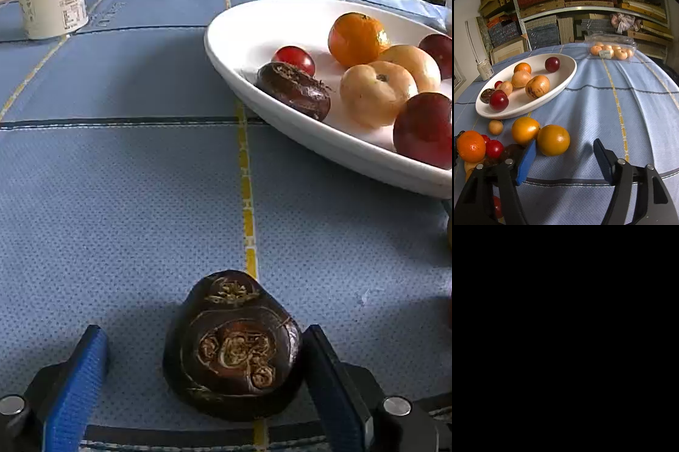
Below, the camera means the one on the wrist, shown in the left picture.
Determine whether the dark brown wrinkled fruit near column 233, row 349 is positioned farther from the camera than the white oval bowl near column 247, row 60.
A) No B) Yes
A)
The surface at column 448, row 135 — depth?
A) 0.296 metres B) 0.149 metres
B)
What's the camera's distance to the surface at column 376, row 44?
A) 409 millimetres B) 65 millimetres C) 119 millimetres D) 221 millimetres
D)
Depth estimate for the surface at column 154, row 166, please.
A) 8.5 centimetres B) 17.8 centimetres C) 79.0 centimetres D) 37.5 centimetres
B)
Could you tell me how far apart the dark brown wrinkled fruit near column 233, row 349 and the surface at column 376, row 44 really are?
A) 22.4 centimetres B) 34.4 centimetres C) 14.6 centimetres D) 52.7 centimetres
A)
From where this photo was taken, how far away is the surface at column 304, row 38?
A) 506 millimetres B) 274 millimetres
B)
